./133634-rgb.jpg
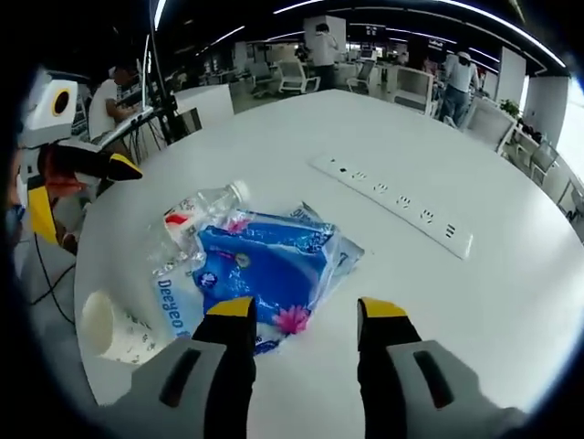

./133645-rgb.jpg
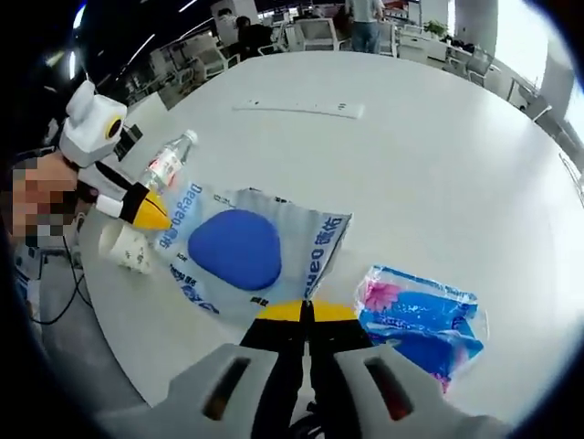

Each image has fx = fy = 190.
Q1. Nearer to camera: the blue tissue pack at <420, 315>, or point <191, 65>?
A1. the blue tissue pack at <420, 315>

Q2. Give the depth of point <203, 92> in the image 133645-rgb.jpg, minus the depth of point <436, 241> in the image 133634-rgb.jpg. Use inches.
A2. 14.8 inches

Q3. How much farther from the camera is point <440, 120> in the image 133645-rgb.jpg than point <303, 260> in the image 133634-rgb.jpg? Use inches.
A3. 4.7 inches

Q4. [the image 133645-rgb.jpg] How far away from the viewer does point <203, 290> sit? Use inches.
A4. 6.3 inches

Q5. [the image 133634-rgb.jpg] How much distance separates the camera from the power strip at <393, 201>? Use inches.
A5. 10.1 inches

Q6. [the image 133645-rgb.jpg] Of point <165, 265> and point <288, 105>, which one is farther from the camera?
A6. point <288, 105>

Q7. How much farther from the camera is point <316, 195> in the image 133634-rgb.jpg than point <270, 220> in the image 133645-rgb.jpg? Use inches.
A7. 3.6 inches

